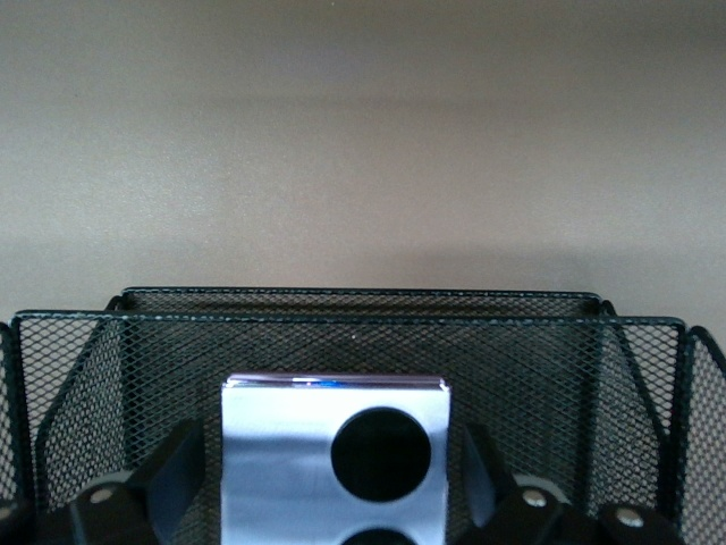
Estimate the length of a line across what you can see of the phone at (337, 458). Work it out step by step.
Physical size ≈ 7.2 cm
Edges: (222, 458), (447, 458)
Apparent size = 447 - 222 = 225 px
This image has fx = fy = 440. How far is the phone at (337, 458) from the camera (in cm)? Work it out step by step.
Depth = focal length × physical size / apparent size = 440 × 7.2 / 225 = 14.1 cm
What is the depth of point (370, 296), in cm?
22.2
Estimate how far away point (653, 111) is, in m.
0.215
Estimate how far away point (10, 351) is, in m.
0.148
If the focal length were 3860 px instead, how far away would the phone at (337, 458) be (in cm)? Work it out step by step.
Depth = focal length × physical size / apparent size = 3860 × 7.2 / 225 = 123.5 cm
